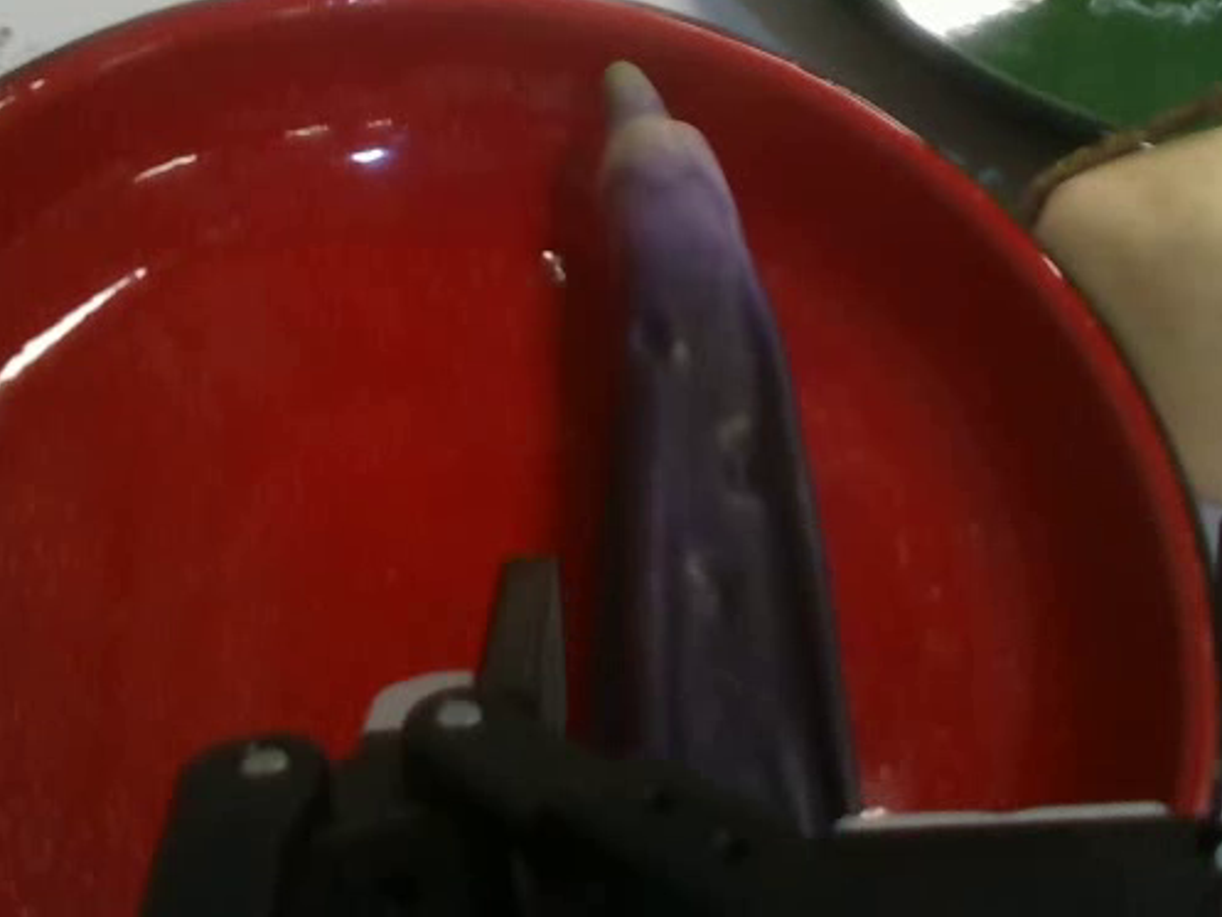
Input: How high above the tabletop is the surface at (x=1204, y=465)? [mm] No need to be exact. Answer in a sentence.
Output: Measured up from the tabletop, the surface at (x=1204, y=465) is at 18 mm.
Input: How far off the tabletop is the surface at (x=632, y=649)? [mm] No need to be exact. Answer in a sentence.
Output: Measured up from the tabletop, the surface at (x=632, y=649) is at 32 mm.
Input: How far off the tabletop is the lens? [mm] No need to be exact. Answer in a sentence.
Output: The lens's height over the tabletop is 242 mm.
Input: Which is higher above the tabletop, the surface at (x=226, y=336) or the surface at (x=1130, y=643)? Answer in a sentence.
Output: Of the surface at (x=226, y=336) and the surface at (x=1130, y=643), the surface at (x=1130, y=643) is higher.
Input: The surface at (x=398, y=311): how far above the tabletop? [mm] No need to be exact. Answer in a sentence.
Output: Measured up from the tabletop, the surface at (x=398, y=311) is at 0 mm.
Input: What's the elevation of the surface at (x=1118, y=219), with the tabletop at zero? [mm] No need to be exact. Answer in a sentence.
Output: Relative to the tabletop, the height of the surface at (x=1118, y=219) is 42 mm.
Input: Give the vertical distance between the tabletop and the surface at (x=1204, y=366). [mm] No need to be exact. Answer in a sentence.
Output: Measured up from the tabletop, the surface at (x=1204, y=366) is at 37 mm.
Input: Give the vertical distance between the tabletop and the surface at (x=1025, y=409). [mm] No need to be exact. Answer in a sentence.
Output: Relative to the tabletop, the height of the surface at (x=1025, y=409) is 21 mm.
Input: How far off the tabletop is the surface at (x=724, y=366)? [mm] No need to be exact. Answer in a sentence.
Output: Measured up from the tabletop, the surface at (x=724, y=366) is at 35 mm.
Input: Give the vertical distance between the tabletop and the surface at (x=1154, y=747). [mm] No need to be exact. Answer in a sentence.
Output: Measured up from the tabletop, the surface at (x=1154, y=747) is at 28 mm.
